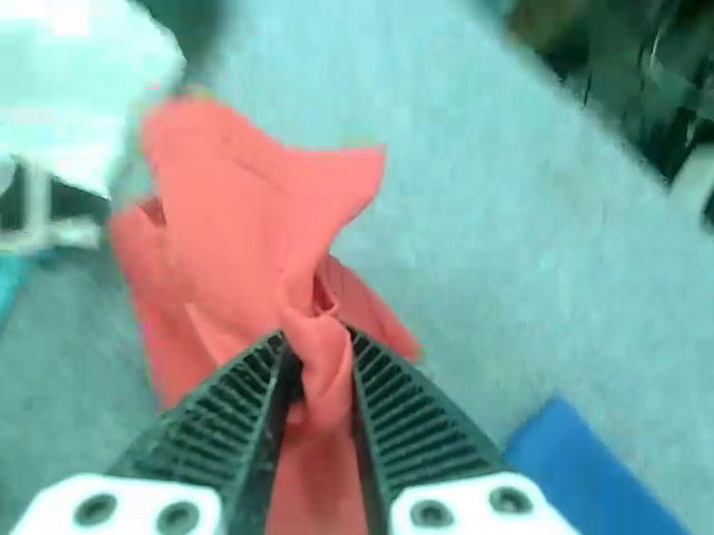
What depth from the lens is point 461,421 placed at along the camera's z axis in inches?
3.73

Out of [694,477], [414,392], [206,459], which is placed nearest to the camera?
[206,459]

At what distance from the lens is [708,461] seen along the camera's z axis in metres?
0.364

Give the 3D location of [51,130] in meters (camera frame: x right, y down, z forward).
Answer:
(-0.188, -0.082, 0.320)

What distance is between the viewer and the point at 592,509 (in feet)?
1.073

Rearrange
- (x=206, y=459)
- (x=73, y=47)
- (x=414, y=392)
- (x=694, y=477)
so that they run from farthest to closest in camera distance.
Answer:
1. (x=694, y=477)
2. (x=73, y=47)
3. (x=414, y=392)
4. (x=206, y=459)

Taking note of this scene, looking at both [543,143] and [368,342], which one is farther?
[543,143]

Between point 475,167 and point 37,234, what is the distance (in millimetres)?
301

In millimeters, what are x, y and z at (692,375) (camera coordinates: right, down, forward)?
(253, 84, 376)

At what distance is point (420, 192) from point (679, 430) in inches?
10.00

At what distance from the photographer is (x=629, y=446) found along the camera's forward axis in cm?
35.5

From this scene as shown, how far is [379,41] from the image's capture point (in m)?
0.388

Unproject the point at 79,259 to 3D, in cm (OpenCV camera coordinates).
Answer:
(-17.0, -0.2, 31.9)

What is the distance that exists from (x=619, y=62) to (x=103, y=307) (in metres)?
1.427

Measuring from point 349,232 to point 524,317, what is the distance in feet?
0.455

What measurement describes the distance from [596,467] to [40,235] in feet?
1.264

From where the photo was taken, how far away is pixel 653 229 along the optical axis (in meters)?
0.396

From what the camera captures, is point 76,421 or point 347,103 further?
point 347,103

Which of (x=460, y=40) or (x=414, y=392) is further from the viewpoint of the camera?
(x=460, y=40)

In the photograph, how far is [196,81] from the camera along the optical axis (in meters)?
0.356

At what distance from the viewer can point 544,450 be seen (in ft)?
1.066

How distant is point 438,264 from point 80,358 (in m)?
0.238

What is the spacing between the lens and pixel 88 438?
0.300 m
